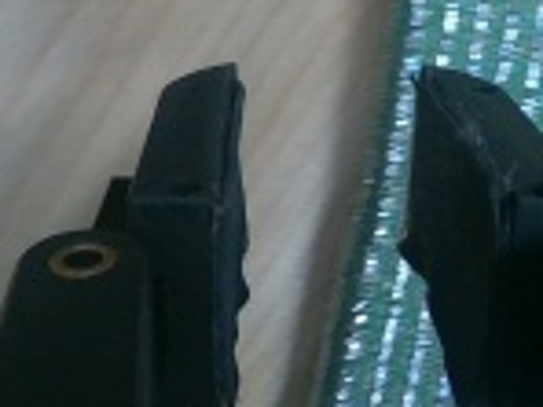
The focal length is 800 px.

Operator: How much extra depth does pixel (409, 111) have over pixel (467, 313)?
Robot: 7.8 cm
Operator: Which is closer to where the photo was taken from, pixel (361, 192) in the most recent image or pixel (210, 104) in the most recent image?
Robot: pixel (210, 104) in the most recent image
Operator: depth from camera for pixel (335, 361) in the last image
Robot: 15.7 cm
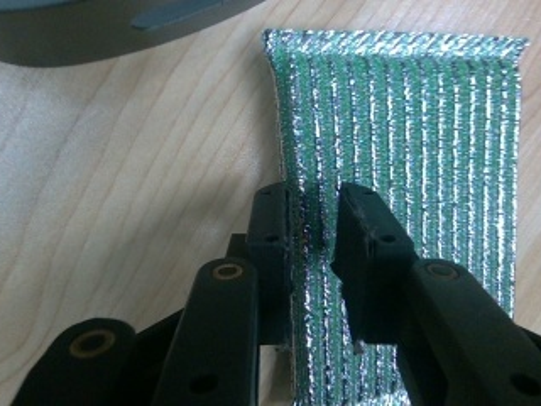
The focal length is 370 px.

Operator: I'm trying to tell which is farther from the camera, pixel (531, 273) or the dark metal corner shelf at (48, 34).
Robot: pixel (531, 273)
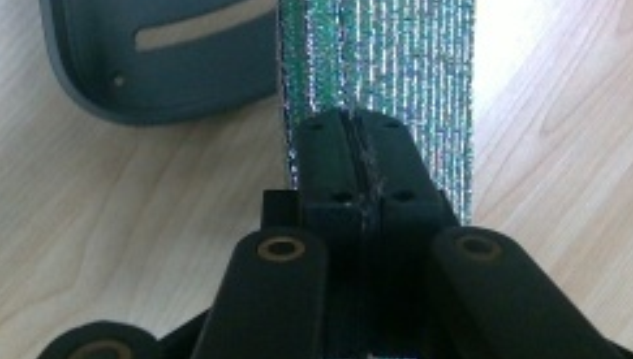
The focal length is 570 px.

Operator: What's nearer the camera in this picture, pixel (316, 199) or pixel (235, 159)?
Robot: pixel (316, 199)
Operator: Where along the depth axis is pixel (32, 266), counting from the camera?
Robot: 20.9 cm
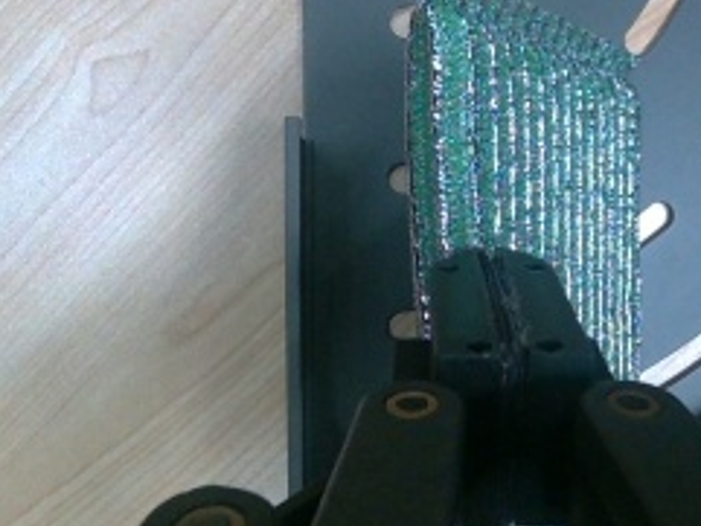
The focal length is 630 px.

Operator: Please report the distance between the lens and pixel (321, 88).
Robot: 17.1 cm
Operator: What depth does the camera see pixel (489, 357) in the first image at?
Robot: 8.1 cm
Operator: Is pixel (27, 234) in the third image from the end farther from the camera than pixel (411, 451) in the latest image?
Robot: yes
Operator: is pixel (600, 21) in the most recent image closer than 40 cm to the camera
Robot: yes
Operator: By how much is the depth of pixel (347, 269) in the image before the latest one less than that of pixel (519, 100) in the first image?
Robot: 7.7 cm
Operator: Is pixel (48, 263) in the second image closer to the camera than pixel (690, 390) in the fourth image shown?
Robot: yes
